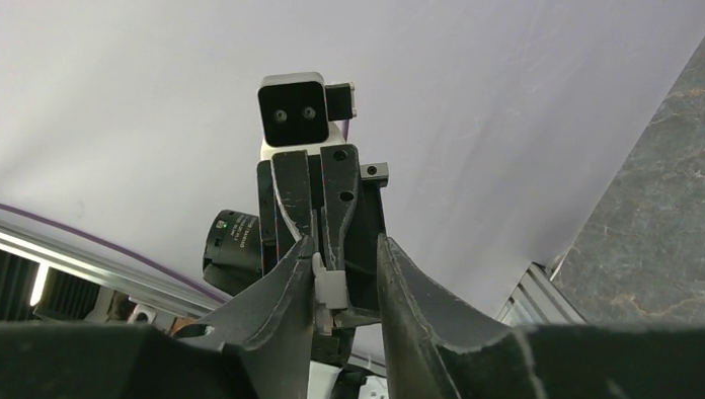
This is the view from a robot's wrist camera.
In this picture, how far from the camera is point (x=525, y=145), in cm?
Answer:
68.1 centimetres
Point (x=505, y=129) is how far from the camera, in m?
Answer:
0.672 metres
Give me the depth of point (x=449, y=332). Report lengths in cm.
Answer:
7.1 centimetres
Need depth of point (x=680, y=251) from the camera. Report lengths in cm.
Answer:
49.4 centimetres
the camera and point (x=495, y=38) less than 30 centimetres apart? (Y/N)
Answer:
N
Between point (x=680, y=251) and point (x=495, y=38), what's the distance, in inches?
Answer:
14.2 inches
